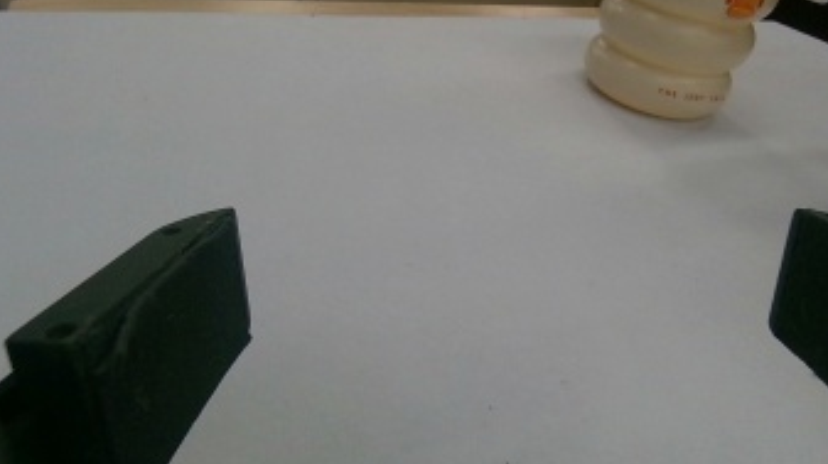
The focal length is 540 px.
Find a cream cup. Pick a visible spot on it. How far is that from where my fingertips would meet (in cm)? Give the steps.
Where the fingertips would meet: pixel (500, 228), depth ≈ 11.2 cm
Cream cup: pixel (679, 28), depth ≈ 32.5 cm
Ahead = object depth - fingertip depth = 32.5 - 11.2 = 21.3 cm
Right of the fingertips ≈ 12.9 cm
Down from the fingertips ≈ -11.9 cm
Total distance = √(ahead² + right² + down²) = √(21.3² + 12.9² + (-11.9)²) = 27.6 cm
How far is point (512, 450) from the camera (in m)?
0.153
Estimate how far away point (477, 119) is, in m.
0.315
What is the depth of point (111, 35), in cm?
32.1
